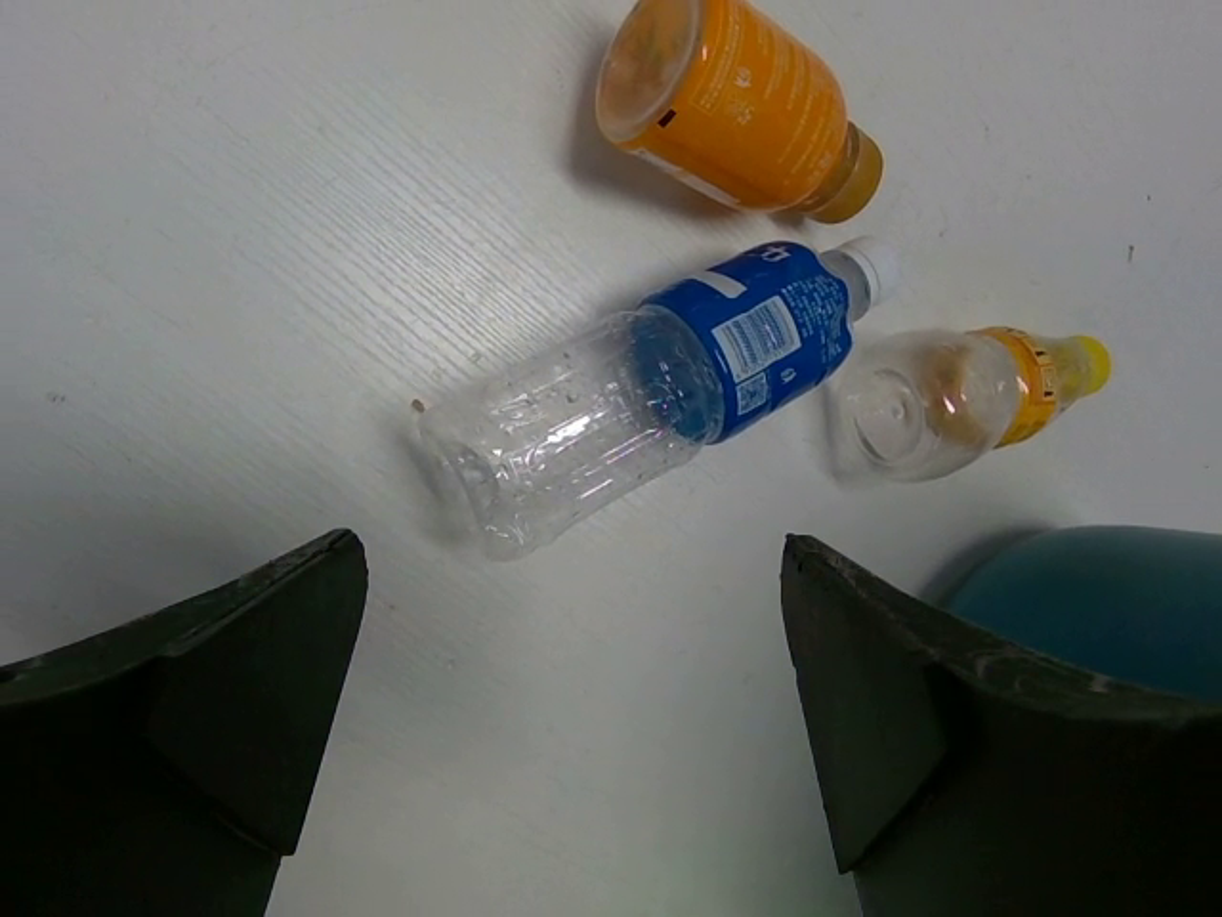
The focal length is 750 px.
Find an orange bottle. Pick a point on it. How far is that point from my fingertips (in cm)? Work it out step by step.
Where the fingertips would meet: at (569, 550), depth ~ 14.9 cm
Orange bottle: at (736, 106), depth ~ 25.4 cm
Ahead = object depth - fingertip depth = 25.4 - 14.9 = 10.5 cm
Right of the fingertips ~ 5.3 cm
Down from the fingertips ~ -13.9 cm
Straight-line distance = sqrt(ahead**2 + right**2 + down**2) = sqrt(10.5**2 + 5.3**2 + (-13.9)**2) = 18.2 cm
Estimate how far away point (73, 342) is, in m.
0.248
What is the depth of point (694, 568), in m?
0.339
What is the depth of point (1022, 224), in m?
0.389
